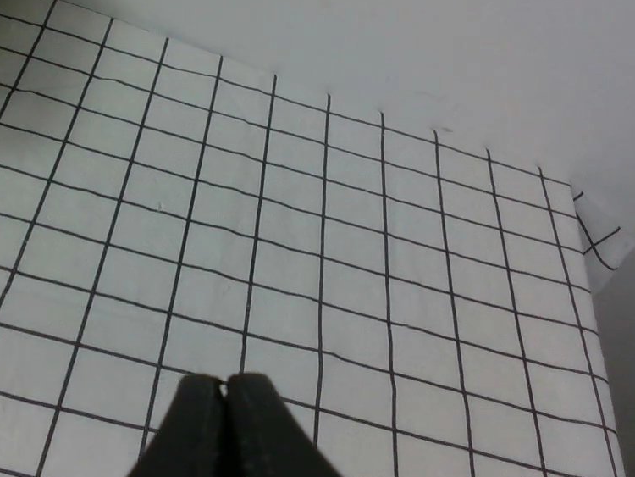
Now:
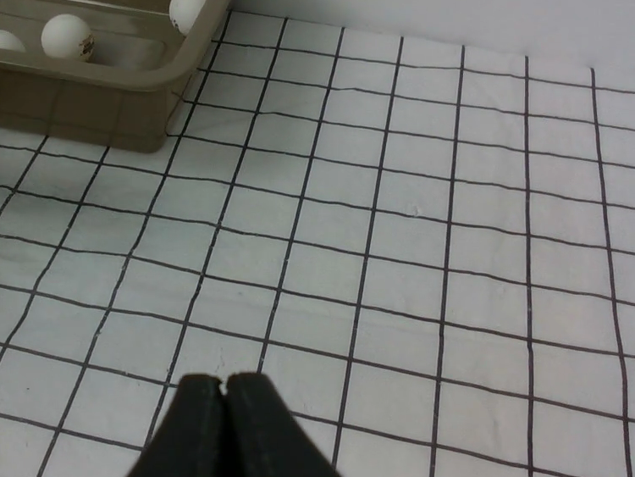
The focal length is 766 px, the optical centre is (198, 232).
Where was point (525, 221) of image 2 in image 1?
[255, 225]
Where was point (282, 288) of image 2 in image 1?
[17, 270]
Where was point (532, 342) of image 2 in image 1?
[247, 336]
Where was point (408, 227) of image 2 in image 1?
[150, 220]
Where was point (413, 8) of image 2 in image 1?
[179, 11]
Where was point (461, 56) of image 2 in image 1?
[219, 65]
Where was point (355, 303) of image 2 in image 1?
[89, 290]
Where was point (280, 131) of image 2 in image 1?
[36, 111]
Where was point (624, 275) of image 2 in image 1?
[331, 281]
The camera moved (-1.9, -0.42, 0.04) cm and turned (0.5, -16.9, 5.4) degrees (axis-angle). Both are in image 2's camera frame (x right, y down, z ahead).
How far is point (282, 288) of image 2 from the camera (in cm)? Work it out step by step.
Same point in image 1: (17, 270)
Lens distortion: small
Corrected for the turn = (17, 270) rotated by (-0.5, 16.9, -5.4) degrees = (250, 282)
Parallax in x = 250 - 282 = -32 px
Pixels from centre = 250 - 198 = 52 px
Depth = (focal length × move right - pixels from centre × move ahead) / parallax = (766 × (-1.9) - 52 × 0.04) / (-32) = (-1455.4 - 2.08) / (-32) = -1457.48 / (-32) = 45.5 cm
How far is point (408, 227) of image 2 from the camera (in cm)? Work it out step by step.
Same point in image 1: (150, 220)
Lens distortion: small
Corrected for the turn = (150, 220) rotated by (-0.5, 16.9, -5.4) degrees = (378, 220)
Parallax in x = 378 - 408 = -30 px
Pixels from centre = 378 - 198 = 180 px
Depth = (focal length × move right - pixels from centre × move ahead) / parallax = (766 × (-1.9) - 180 × 0.04) / (-30) = (-1455.4 - 7.2) / (-30) = -1462.6 / (-30) = 48.8 cm
